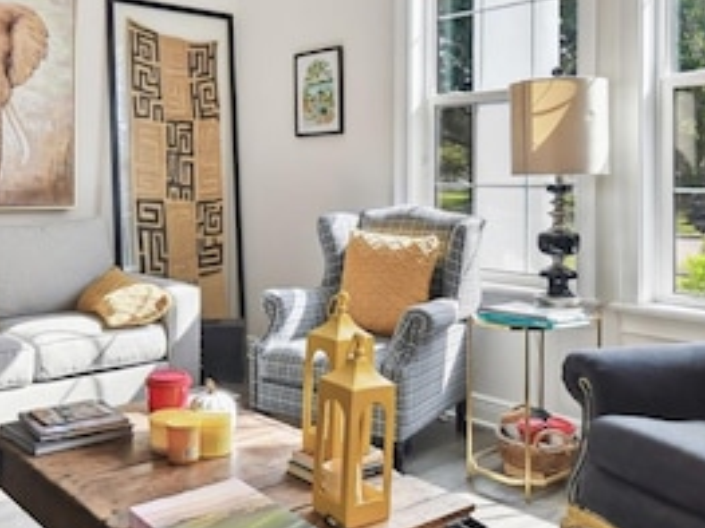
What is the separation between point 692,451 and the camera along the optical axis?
1911 mm

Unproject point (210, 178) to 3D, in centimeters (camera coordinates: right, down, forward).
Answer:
(-85, -52, 478)

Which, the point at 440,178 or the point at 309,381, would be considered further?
the point at 440,178

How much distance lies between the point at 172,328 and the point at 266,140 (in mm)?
1449

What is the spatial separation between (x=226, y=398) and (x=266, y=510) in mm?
524

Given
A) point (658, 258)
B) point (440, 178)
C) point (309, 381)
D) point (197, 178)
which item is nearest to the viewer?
point (309, 381)

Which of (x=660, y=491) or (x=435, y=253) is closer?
(x=660, y=491)

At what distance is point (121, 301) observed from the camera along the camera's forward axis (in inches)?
144

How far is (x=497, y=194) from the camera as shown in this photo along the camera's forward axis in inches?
150

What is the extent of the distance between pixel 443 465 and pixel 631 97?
160 centimetres

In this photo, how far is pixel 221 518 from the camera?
5.13 feet

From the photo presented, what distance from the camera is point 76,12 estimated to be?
420cm

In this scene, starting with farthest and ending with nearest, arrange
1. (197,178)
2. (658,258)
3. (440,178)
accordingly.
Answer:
1. (197,178)
2. (440,178)
3. (658,258)

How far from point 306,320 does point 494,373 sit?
883 mm

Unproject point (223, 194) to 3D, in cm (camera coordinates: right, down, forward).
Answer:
(-78, -43, 485)

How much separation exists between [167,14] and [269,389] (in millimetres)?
2442

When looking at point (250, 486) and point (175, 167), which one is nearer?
point (250, 486)

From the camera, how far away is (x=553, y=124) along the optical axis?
298 centimetres

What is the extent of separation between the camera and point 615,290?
10.6 ft

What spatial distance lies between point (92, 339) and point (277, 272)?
148 centimetres

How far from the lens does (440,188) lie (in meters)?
4.01

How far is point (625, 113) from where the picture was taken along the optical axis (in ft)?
10.4

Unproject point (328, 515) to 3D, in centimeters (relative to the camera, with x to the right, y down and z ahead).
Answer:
(-5, 50, 164)
